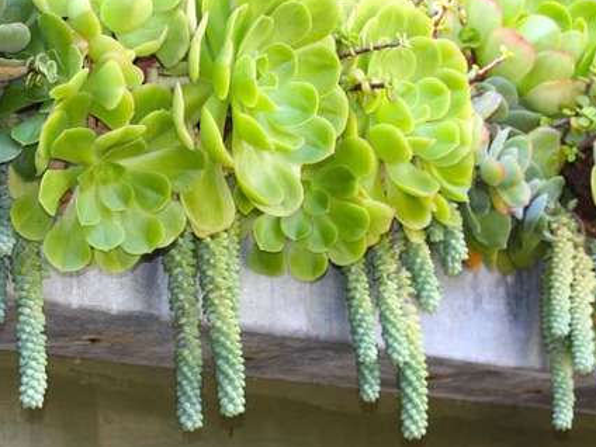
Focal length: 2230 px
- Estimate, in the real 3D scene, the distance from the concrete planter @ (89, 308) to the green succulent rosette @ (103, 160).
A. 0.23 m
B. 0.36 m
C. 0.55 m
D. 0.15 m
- D.
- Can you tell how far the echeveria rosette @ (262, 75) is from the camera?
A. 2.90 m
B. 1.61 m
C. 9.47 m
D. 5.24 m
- B.
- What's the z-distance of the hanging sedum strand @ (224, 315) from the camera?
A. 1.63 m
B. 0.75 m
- A.
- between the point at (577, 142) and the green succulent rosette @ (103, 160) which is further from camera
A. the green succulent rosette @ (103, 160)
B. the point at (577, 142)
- B.
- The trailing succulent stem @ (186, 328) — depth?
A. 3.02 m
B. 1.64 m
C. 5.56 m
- B.
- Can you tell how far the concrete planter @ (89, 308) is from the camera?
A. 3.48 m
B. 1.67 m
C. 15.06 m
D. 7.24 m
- B.
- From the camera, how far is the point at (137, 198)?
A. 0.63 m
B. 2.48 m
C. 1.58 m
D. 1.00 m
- C.
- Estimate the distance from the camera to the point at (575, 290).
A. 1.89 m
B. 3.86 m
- A.
